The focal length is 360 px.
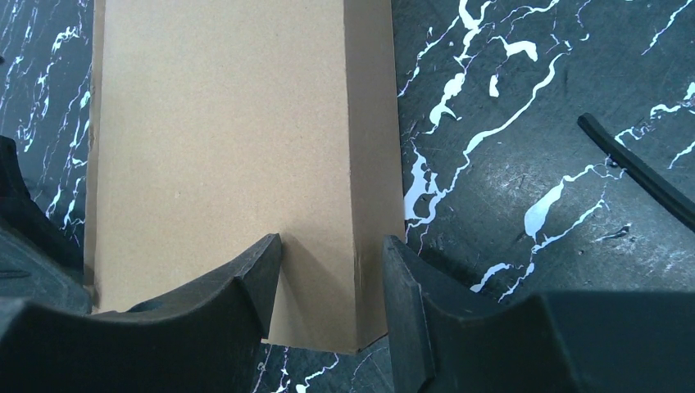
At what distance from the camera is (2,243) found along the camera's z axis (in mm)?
187

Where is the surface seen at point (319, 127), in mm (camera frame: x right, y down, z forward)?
(-12, -29, 144)

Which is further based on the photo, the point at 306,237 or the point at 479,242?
the point at 479,242

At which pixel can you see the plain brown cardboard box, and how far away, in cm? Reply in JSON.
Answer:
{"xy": [221, 123], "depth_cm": 17.2}

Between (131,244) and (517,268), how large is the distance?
0.205 m

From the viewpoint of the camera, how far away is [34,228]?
22.3cm

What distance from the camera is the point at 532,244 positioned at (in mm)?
160

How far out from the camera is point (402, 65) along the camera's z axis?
0.197 m

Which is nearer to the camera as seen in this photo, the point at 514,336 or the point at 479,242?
the point at 514,336

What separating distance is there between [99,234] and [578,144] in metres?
0.266

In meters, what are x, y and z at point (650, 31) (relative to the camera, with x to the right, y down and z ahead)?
(0.125, -0.070, 0.145)

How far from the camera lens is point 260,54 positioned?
6.42 inches

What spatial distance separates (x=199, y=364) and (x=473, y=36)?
0.185m

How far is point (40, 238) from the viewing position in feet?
0.733

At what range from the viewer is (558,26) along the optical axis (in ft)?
0.530

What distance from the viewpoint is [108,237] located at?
0.212m

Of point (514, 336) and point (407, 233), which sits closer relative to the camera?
point (514, 336)

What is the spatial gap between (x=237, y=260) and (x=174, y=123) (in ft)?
0.386
